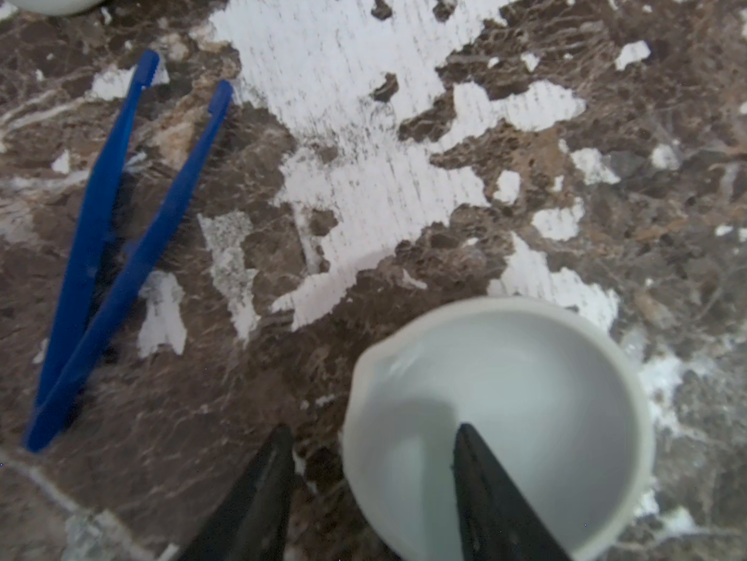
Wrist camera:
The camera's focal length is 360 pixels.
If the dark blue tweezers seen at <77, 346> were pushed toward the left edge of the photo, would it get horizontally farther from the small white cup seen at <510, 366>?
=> yes
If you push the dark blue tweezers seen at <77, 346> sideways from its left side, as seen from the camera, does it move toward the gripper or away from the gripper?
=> toward the gripper
